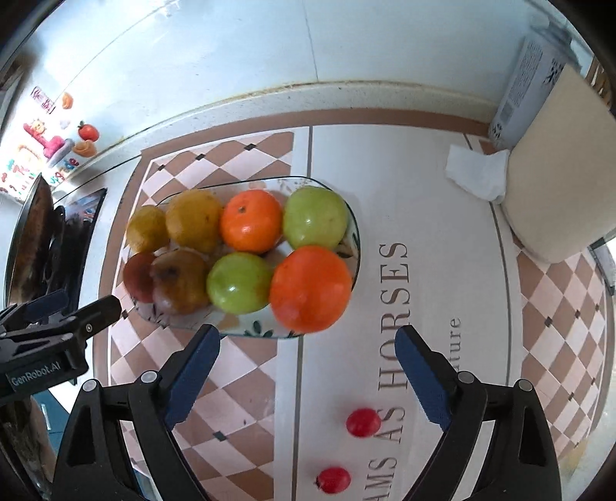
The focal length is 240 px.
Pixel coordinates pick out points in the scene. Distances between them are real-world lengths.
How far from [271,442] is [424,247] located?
0.25 meters

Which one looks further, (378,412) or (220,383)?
(220,383)

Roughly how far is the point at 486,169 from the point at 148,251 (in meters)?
0.41

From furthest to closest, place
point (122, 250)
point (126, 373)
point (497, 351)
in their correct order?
point (122, 250) > point (126, 373) > point (497, 351)

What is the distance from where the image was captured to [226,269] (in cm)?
18.3

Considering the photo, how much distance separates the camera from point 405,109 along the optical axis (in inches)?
10.68

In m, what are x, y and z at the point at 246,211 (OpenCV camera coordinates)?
(-0.051, -0.044, 0.196)

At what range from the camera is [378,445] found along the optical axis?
6.68 inches

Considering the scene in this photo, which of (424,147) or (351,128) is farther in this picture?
(351,128)

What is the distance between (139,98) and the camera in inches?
9.31

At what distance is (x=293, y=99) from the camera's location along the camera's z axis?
275 mm

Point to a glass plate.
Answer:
(356, 247)

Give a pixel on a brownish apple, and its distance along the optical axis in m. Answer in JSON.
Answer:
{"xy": [179, 281], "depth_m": 0.174}

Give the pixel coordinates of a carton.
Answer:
[528, 85]

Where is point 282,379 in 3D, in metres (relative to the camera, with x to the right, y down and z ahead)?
(-0.022, 0.110, 0.204)

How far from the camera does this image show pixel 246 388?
20.6cm

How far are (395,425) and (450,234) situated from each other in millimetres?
200

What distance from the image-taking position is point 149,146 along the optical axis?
0.34m

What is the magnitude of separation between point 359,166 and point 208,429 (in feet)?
1.13

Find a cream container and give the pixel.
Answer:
[558, 174]

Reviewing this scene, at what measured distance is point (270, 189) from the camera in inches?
9.38
